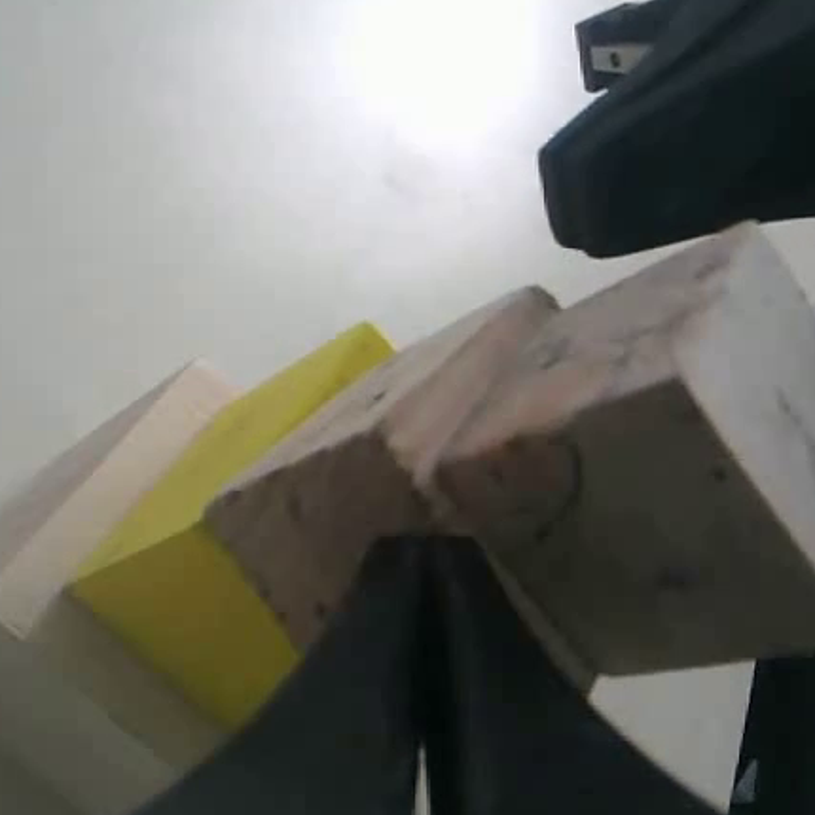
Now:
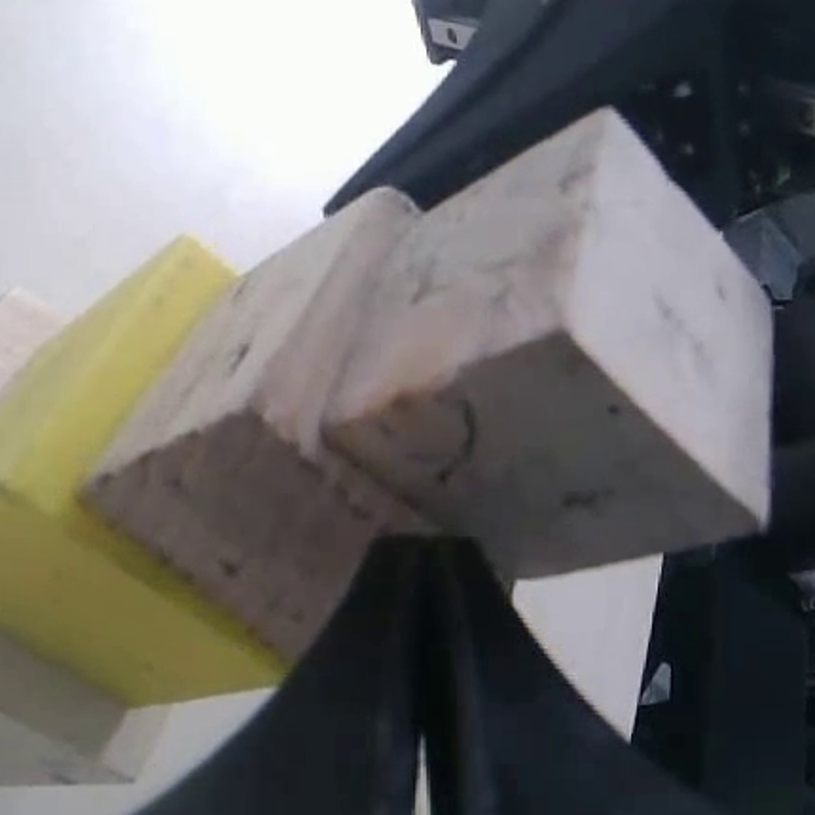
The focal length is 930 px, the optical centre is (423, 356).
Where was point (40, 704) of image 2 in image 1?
[194, 736]
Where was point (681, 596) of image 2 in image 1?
[775, 689]
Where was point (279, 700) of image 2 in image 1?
on the gripper
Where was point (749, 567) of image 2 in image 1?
out of view
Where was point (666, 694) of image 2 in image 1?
[756, 792]
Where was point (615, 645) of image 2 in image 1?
[707, 735]
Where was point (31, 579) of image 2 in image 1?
[208, 614]
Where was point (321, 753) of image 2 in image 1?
on the gripper
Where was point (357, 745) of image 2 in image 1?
on the gripper
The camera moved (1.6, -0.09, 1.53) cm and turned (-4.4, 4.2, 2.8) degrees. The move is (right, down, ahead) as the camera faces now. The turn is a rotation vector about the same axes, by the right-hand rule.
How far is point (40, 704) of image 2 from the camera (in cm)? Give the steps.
Same point in image 1: (194, 736)
Lens distortion: small
Corrected for the turn = (194, 736) rotated by (4.4, -4.2, -2.8) degrees = (145, 674)
Disparity in x = 145 - 40 = 105 px
Pixels from centre = 145 - 423 = -278 px
Depth = (focal length · move right - pixels from centre · move ahead) / disparity = (930 · 1.6 - (-278) · 1.53) / 105 = (1488 - (-425.34)) / 105 = 1913.34 / 105 = 18.2 cm
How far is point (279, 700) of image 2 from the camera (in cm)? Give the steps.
Same point in image 1: it moves with the camera, so can't triangulate
Depth ≈ 7.9 cm
